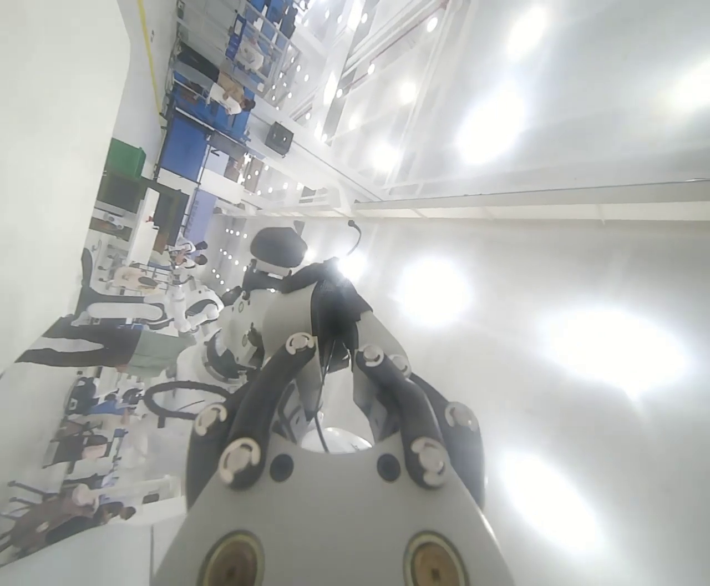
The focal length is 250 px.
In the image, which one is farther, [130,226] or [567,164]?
[567,164]

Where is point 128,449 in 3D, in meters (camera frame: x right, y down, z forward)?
(-3.609, 2.674, 4.188)

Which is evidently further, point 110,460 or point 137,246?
point 110,460

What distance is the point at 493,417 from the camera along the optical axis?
150.13 inches

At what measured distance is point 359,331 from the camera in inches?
4.19

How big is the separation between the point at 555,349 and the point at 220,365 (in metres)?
4.53

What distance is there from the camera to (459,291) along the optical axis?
4227 millimetres

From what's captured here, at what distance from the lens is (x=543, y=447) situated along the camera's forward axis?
11.231 feet

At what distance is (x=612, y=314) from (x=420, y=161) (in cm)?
370.5

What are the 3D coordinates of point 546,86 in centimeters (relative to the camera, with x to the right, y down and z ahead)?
(287.6, -287.1, 346.8)

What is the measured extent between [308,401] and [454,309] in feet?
15.12

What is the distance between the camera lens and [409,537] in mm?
49

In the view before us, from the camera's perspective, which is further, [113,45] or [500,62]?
[500,62]

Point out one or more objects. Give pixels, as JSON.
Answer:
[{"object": "strip", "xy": [359, 237]}]

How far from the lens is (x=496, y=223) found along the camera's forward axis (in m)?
4.09

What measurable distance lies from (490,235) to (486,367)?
2.17m

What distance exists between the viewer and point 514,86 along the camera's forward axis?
3.73 m

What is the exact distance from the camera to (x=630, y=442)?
2954 millimetres
